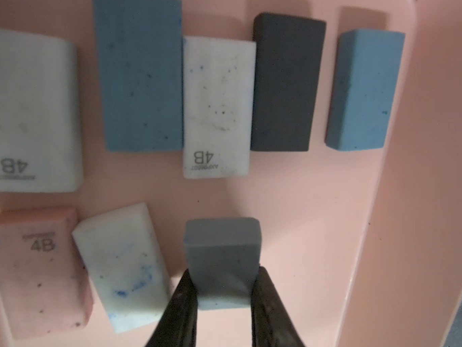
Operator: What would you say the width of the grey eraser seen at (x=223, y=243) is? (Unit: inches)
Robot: Roughly 1.0 in.
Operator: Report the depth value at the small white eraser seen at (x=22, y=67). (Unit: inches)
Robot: Its depth is about 2.4 in.
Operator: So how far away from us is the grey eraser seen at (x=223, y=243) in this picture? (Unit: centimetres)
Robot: The camera is 7.4 cm from the grey eraser seen at (x=223, y=243).
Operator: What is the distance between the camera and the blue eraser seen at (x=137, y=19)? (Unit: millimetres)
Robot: 62 mm from the camera.
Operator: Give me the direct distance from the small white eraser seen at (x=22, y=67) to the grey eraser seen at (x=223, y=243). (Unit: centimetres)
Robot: Close to 7.3 cm.
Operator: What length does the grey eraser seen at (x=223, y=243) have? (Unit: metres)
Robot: Estimated 0.035 m.
